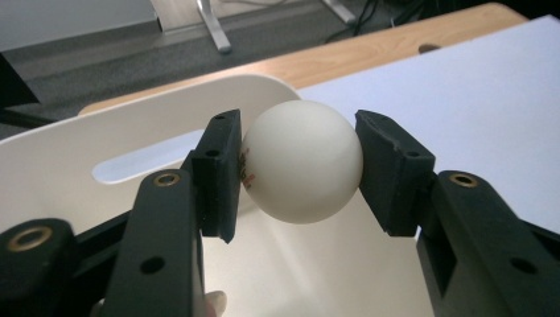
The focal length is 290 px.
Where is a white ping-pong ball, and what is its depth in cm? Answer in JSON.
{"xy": [301, 159], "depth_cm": 9.5}
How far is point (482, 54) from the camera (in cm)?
45.4
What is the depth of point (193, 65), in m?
1.457
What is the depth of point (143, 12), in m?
1.486
